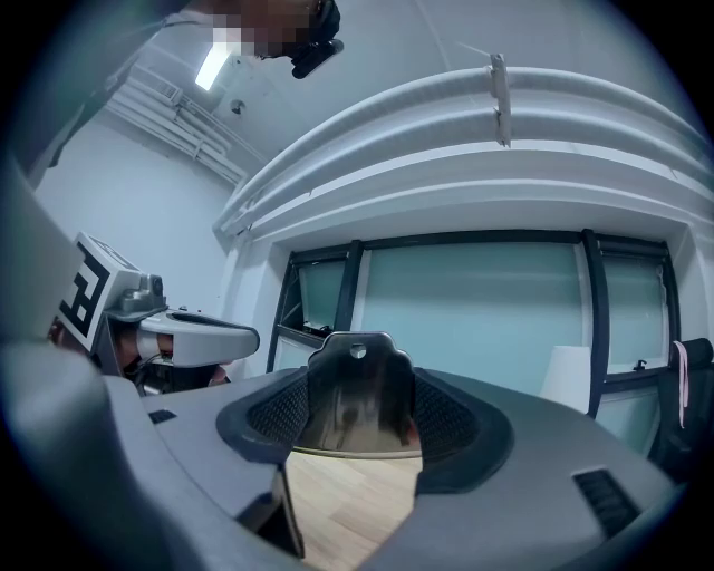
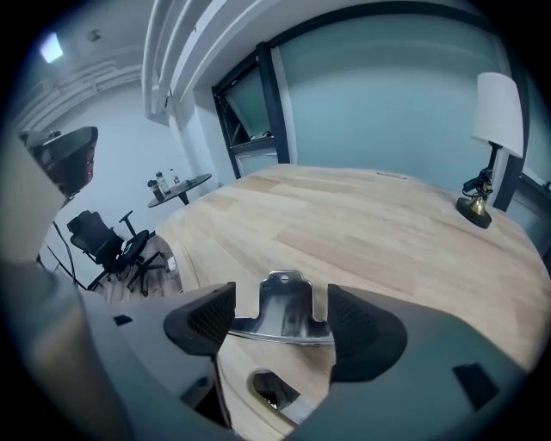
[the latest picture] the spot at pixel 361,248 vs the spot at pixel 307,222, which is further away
the spot at pixel 307,222

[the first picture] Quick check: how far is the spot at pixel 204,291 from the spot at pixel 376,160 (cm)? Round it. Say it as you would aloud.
two hundred fifty-five centimetres

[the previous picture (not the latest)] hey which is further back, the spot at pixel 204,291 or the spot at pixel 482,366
the spot at pixel 204,291

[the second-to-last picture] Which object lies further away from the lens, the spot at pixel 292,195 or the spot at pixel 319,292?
the spot at pixel 319,292

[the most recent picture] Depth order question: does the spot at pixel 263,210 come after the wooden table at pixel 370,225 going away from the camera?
yes

